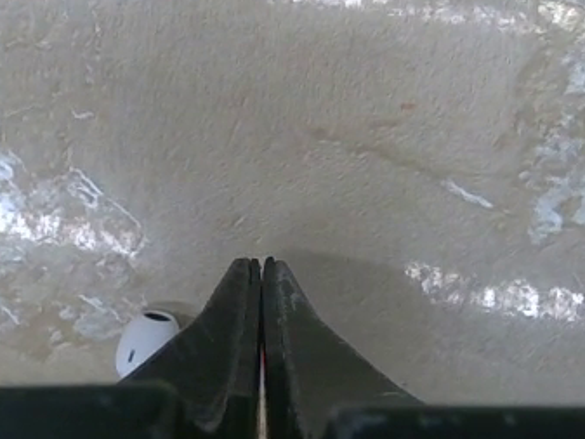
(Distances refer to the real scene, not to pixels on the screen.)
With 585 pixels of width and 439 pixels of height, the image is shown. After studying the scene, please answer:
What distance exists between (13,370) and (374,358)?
0.093 meters

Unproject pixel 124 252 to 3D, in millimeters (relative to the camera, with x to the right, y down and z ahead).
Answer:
(-41, 8, 167)

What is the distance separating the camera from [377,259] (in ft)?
0.538

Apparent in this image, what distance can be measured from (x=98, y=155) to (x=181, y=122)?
0.022 m

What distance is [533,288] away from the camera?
0.163 metres

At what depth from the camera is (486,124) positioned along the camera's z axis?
155 mm

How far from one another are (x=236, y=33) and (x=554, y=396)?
115 mm

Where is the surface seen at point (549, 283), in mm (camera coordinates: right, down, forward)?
(60, 15, 163)

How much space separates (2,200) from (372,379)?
0.117 m

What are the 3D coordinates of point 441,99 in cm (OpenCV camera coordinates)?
(3.4, -2.7, 15.5)

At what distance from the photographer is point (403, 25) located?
0.152m

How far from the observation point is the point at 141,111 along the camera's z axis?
15.9 centimetres

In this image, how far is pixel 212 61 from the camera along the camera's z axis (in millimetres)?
156

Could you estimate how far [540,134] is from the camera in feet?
0.509

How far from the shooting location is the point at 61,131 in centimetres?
16.1

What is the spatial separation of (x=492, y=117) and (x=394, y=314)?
52mm

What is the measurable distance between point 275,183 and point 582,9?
0.256 ft

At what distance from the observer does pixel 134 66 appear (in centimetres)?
15.7
